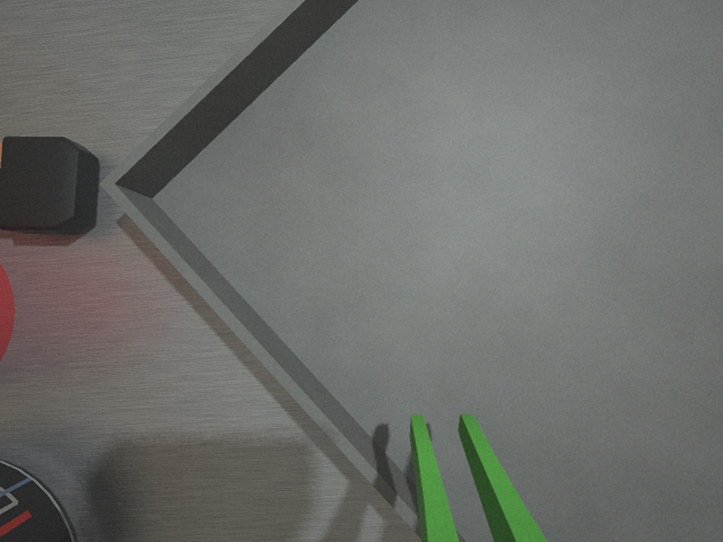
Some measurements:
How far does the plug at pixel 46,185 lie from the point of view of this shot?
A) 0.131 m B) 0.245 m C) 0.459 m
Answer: A
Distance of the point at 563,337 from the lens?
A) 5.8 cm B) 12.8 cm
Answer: B
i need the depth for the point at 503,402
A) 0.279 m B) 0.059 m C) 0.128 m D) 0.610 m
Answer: C
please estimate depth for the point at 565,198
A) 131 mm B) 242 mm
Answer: A
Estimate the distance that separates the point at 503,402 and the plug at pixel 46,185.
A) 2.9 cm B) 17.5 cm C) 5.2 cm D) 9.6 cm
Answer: B
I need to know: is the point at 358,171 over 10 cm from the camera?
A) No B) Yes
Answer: B
